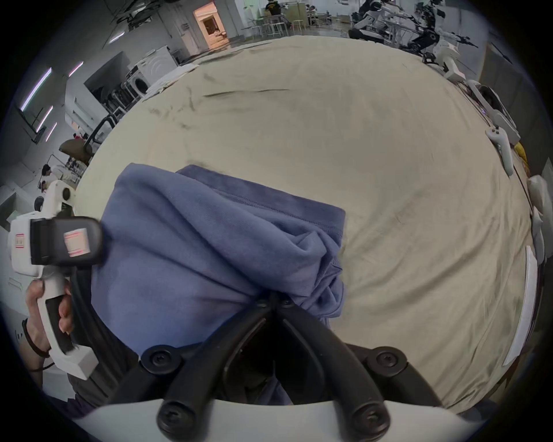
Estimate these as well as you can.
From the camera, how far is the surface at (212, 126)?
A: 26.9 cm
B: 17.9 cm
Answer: B
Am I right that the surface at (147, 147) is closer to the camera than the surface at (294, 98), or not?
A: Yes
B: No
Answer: B
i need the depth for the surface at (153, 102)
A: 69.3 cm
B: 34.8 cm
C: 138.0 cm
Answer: B
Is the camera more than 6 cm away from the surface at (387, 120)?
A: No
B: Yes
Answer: B
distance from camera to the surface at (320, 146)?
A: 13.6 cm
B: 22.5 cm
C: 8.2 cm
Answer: A
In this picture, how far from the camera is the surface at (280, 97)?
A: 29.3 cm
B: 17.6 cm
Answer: B
